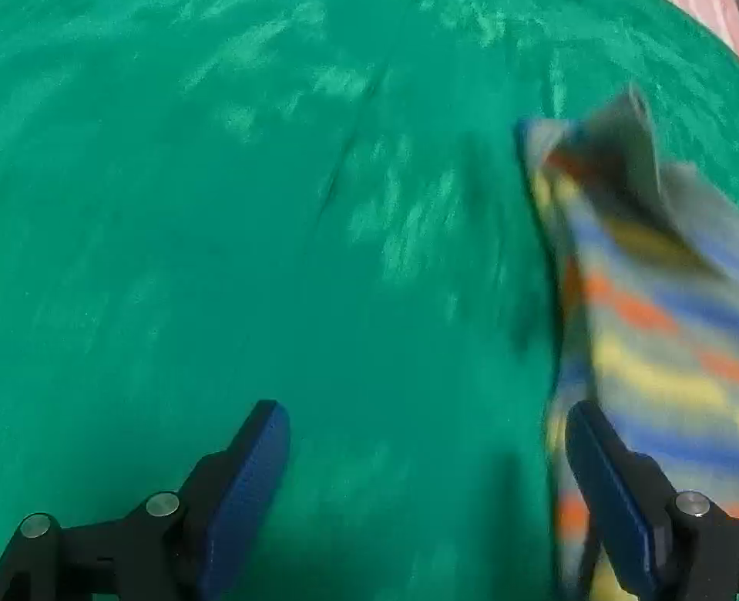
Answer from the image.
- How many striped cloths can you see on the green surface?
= I can see one striped cloth.
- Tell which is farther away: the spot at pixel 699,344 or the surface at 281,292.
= spot at pixel 699,344
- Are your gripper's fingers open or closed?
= My gripper's fingers are open, with a wide gap between them.
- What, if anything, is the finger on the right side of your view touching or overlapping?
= It overlaps the striped cloth in view, though I can't tell for sure whether it is touching it.
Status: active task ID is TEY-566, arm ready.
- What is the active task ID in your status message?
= The active task ID is TEY-566.
